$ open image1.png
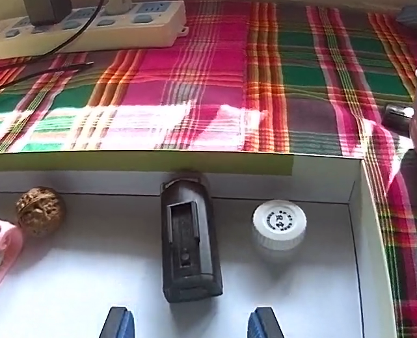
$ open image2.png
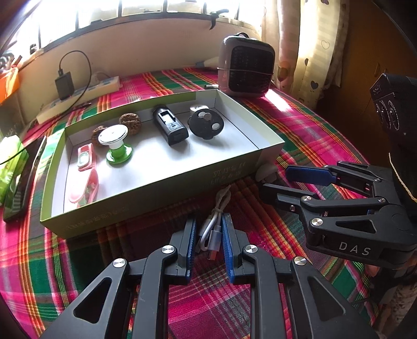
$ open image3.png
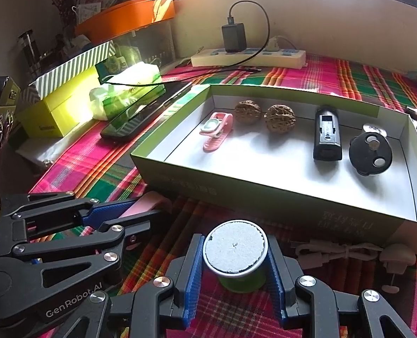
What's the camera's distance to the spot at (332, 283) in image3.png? Around 100 millimeters.
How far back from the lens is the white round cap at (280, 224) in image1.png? 189 millimeters, roughly.
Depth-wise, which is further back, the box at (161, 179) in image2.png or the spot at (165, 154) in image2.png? The spot at (165, 154) in image2.png lies farther out.
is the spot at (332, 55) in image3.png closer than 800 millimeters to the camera yes
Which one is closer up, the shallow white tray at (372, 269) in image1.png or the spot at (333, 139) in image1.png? Pretty sure it's the shallow white tray at (372, 269) in image1.png.
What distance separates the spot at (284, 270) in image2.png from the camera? Its depth is about 64 millimeters.
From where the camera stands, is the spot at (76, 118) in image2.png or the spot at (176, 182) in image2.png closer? The spot at (176, 182) in image2.png is closest.
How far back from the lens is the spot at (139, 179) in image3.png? 208 millimeters from the camera.
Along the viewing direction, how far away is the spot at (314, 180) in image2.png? About 141 millimeters from the camera.
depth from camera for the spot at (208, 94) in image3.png Looks like 257 millimeters.
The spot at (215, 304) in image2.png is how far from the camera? Around 87 millimeters.
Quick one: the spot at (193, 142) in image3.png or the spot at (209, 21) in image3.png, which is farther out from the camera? My answer is the spot at (209, 21) in image3.png.
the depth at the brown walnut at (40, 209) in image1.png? 204 millimeters from the camera.
